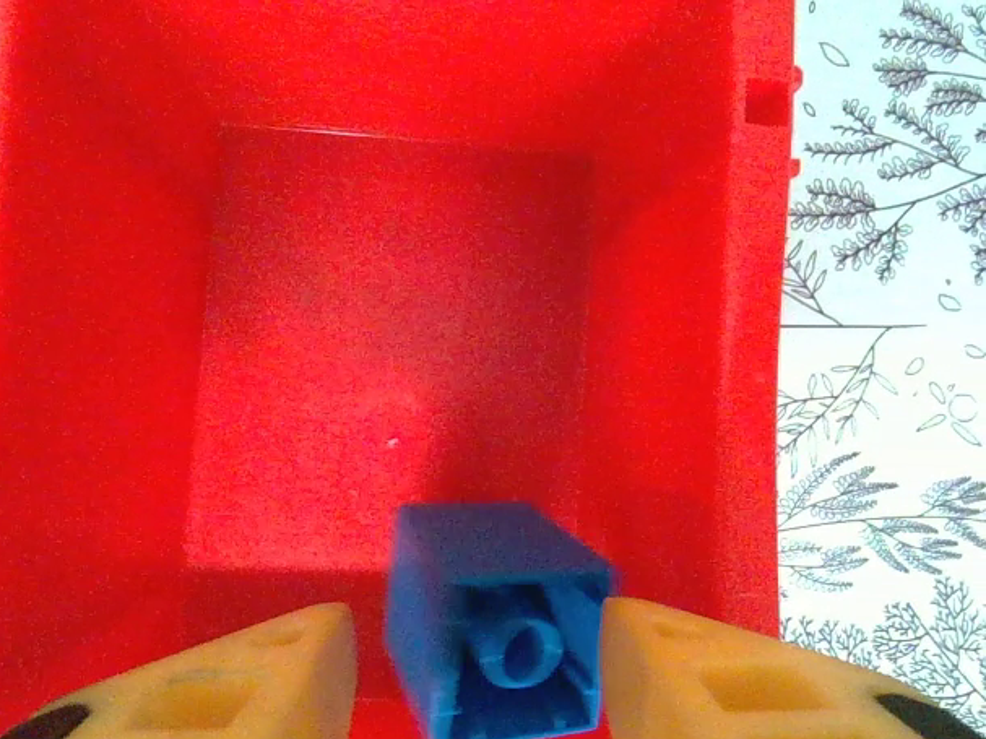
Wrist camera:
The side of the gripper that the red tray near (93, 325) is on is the left.
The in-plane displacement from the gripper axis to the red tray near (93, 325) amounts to 7 cm left and 4 cm up.
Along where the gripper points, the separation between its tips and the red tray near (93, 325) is 3 cm.
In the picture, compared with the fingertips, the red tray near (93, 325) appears higher.
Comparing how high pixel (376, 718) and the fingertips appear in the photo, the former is lower.
